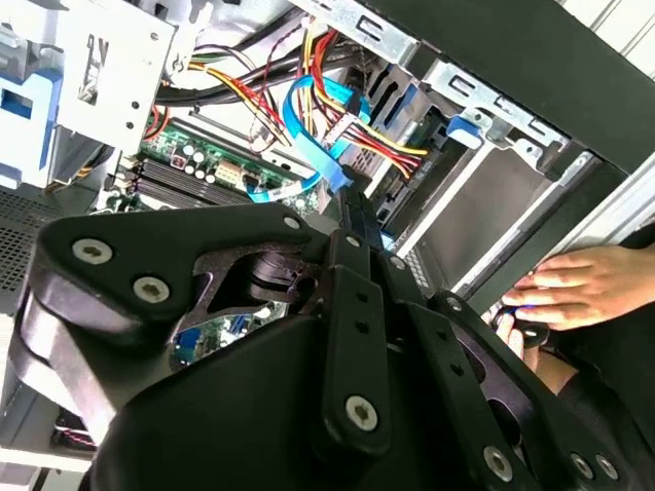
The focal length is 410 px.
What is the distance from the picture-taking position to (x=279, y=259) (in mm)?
110

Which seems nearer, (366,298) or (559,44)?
(366,298)

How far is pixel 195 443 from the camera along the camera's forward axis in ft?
0.183

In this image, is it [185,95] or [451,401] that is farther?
[185,95]

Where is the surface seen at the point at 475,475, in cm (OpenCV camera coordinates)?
(2.3, 3.6, 6.3)

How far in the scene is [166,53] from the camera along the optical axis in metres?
0.161

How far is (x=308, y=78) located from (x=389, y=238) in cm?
9.7

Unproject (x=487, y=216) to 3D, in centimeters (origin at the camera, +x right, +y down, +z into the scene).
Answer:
(10.9, -2.0, 27.6)

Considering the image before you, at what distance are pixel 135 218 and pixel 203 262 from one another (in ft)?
0.054

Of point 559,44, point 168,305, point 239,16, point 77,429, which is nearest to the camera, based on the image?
point 168,305

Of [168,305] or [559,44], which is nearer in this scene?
[168,305]

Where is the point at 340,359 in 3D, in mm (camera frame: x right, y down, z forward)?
(2, 20, 73)

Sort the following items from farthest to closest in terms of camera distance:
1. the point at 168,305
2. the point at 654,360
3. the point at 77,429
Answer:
the point at 654,360, the point at 77,429, the point at 168,305

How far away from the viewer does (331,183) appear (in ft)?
0.538

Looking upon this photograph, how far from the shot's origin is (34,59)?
0.156 m

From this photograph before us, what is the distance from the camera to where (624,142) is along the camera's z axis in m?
0.190

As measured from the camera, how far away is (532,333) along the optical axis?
1.586ft

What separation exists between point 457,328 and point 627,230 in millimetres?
455

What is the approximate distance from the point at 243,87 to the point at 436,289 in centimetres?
18.8

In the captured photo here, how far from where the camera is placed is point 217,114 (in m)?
0.330

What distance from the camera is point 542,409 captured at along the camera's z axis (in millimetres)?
92

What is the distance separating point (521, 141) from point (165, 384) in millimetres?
200

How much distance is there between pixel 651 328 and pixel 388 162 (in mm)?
702
